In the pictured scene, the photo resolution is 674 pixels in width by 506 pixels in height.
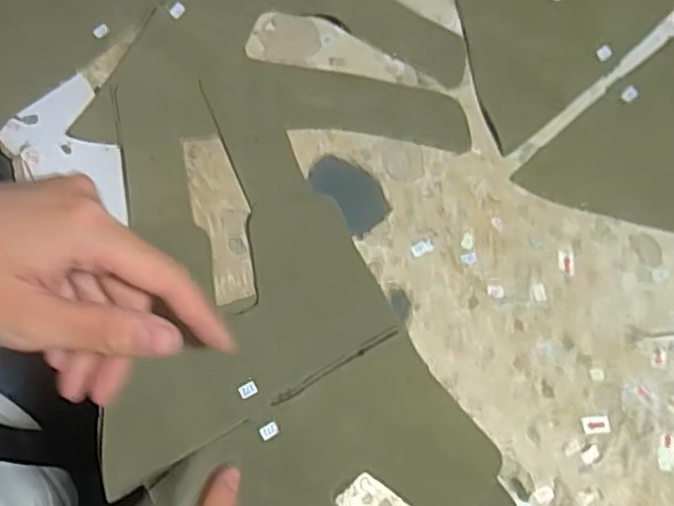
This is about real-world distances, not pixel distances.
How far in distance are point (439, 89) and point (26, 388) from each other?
345 millimetres

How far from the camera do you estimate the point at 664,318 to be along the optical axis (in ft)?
1.166

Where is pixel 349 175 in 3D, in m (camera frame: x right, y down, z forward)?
(0.003, -0.038, 0.343)

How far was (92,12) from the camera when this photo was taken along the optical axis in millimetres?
338

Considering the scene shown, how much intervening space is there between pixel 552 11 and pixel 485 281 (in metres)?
0.153

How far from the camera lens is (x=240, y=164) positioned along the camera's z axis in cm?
33.5

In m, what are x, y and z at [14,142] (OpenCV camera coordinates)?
(-0.160, -0.055, 0.313)

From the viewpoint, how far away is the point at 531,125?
369mm

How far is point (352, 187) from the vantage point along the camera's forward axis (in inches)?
13.47

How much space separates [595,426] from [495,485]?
5.4cm

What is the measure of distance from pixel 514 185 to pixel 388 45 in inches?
3.72

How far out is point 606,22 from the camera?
394 mm

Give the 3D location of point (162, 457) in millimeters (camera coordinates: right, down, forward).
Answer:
(-74, 86, 276)

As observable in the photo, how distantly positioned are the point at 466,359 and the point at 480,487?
5.6 centimetres

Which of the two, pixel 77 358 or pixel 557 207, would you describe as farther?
pixel 557 207

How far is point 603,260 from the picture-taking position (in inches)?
14.09

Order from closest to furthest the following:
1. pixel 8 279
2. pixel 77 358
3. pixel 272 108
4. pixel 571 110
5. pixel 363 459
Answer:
pixel 8 279 < pixel 77 358 < pixel 363 459 < pixel 272 108 < pixel 571 110

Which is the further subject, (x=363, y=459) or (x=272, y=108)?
(x=272, y=108)

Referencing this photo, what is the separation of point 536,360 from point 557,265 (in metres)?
0.047

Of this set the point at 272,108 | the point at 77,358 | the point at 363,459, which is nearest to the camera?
the point at 77,358

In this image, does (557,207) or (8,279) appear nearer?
(8,279)

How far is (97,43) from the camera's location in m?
0.334

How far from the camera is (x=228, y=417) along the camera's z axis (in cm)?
29.0
